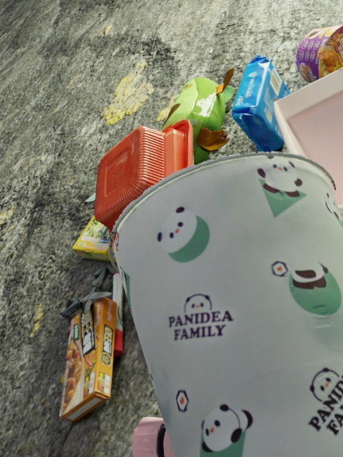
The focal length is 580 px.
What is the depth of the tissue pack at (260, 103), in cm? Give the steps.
Edge pixels: (268, 58), (257, 150)
Physical size across the view ≈ 14.0 cm
Size in the image = √((268 − 257)² + (150 − 58)²) = 93 px
Depth = focal length × physical size / size in the image = 580 × 14.0 / 93 = 87.3 cm
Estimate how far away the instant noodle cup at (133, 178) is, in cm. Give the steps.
Edge pixels: (94, 206), (192, 126)
Physical size across the view ≈ 18.4 cm
Size in the image = √((192 − 94)² + (206 − 126)²) = 127 px
Depth = focal length × physical size / size in the image = 580 × 18.4 / 127 = 84.0 cm
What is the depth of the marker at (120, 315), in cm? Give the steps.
Edge pixels: (117, 272), (117, 357)
Physical size across the view ≈ 11.9 cm
Size in the image = 357 − 272 = 85 px
Depth = focal length × physical size / size in the image = 580 × 11.9 / 85 = 81.2 cm
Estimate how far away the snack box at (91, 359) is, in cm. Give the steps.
Edge pixels: (97, 300), (84, 415)
Physical size across the view ≈ 15.3 cm
Size in the image = √((97 − 84)² + (415 − 300)²) = 116 px
Depth = focal length × physical size / size in the image = 580 × 15.3 / 116 = 76.5 cm
